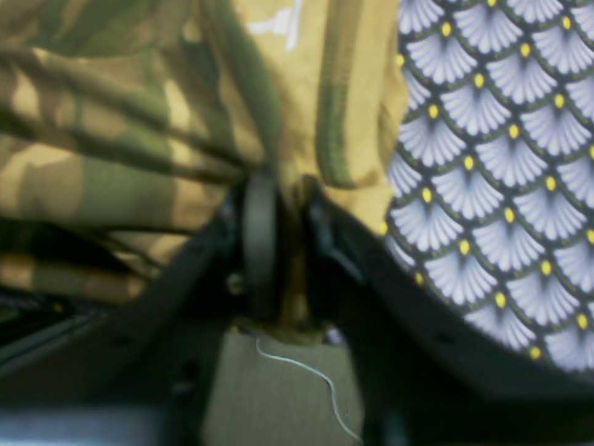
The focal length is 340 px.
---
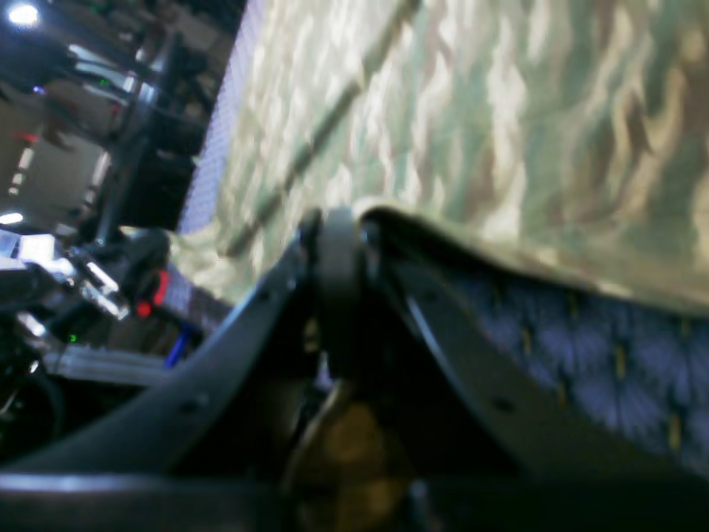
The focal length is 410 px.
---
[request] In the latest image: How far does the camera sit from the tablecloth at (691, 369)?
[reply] 149 mm.
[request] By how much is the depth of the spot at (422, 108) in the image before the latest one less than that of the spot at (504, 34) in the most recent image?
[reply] 96 mm.
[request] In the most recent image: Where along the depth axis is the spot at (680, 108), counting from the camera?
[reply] 170 mm.
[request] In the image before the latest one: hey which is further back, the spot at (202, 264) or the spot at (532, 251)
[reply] The spot at (532, 251).
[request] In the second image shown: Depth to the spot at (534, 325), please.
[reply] 197 mm.
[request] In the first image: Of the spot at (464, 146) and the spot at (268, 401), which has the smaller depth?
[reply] The spot at (464, 146).
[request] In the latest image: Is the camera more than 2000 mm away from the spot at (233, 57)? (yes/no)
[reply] No.
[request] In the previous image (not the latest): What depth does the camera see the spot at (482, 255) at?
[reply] 159 mm.
